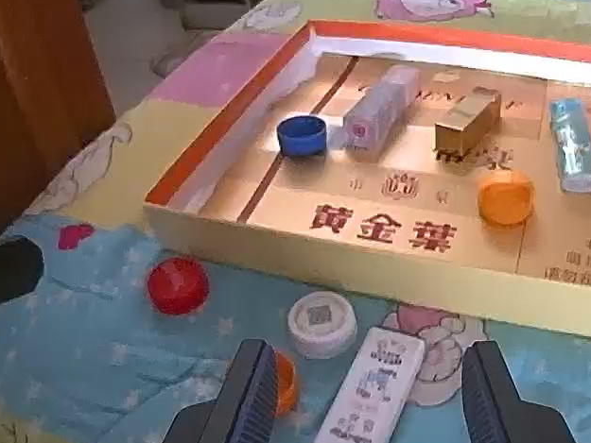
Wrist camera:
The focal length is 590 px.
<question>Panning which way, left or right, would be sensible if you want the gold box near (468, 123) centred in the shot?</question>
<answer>right</answer>
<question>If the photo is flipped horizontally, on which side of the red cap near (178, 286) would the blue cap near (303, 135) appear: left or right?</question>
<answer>left</answer>
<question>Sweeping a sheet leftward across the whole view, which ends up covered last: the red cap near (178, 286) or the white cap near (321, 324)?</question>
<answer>the red cap</answer>
